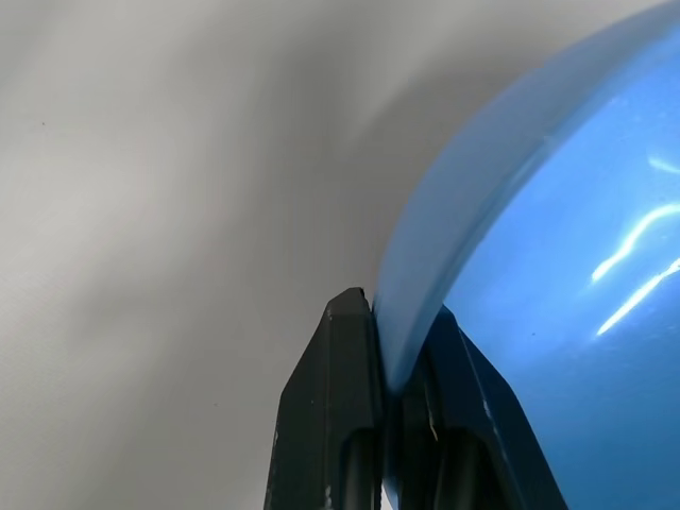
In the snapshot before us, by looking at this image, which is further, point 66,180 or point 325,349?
point 66,180

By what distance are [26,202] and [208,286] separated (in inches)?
2.31

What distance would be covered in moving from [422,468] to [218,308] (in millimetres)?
92

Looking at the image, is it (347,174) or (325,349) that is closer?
(325,349)

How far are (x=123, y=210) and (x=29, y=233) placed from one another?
27 mm

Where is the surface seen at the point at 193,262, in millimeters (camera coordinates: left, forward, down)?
(45, 135, 3)

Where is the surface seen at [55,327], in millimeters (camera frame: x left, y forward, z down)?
(85, 126, 22)

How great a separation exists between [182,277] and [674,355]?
0.539 feet

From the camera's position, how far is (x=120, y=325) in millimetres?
130

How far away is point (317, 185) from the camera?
14.4 cm

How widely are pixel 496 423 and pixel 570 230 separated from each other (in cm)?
8.1

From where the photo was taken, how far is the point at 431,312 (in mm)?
63

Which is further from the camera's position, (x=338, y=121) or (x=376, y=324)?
(x=338, y=121)

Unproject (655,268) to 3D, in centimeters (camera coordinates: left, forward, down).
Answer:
(-10.1, 13.0, 0.4)

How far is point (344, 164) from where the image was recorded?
0.14 meters

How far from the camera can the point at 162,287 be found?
133 millimetres

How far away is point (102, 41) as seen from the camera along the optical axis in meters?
0.13

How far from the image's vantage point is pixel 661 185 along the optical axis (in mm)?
116

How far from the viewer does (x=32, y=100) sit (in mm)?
124

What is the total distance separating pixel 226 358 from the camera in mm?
137
